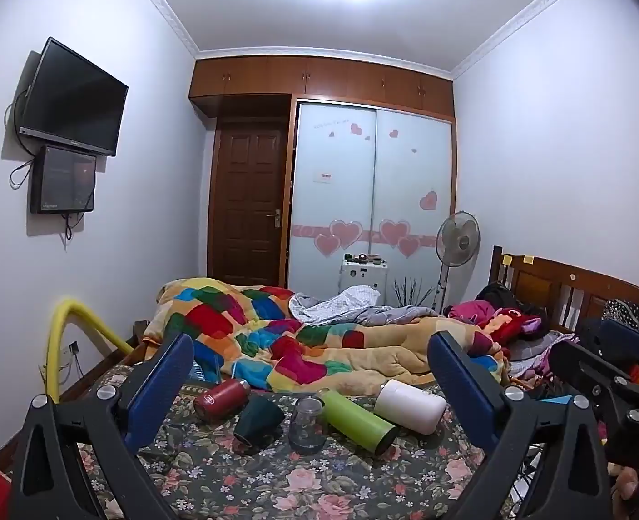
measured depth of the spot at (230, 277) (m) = 3.01
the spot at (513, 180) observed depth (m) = 1.47
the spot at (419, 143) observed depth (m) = 2.27
